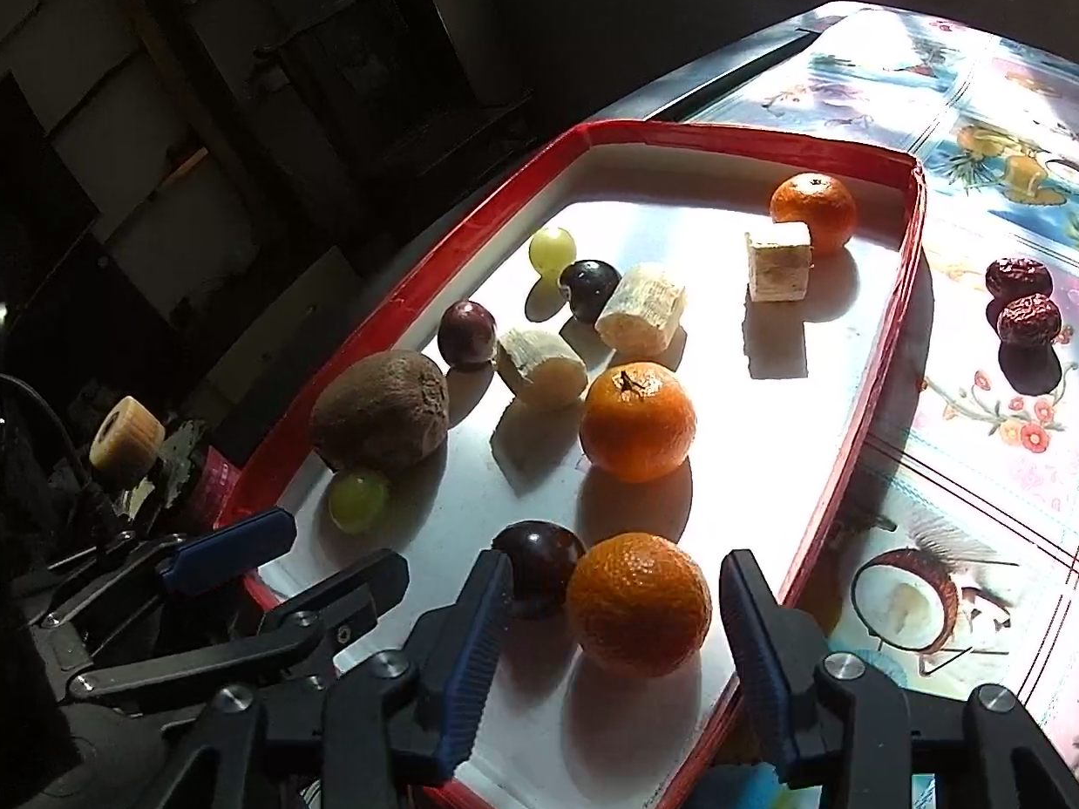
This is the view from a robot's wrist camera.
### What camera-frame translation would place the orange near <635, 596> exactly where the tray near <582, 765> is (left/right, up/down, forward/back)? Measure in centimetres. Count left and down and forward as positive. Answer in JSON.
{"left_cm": 1.3, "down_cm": 5.4, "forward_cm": 1.0}

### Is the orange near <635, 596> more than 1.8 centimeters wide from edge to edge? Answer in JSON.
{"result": true}

